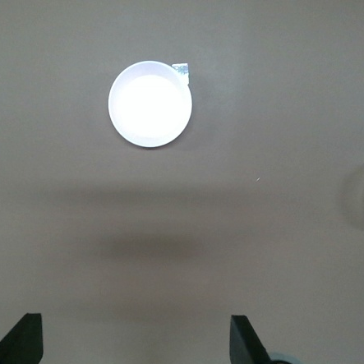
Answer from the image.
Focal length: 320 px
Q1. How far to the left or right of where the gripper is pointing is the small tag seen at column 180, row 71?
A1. Lining my fingers up with the small tag seen at column 180, row 71 takes a sideways move of 4.4 centimeters right.

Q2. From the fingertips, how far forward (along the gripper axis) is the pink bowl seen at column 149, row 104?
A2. Moving straight along its axis, the tool tip reaches the level of the pink bowl seen at column 149, row 104 after 34.0 centimeters.

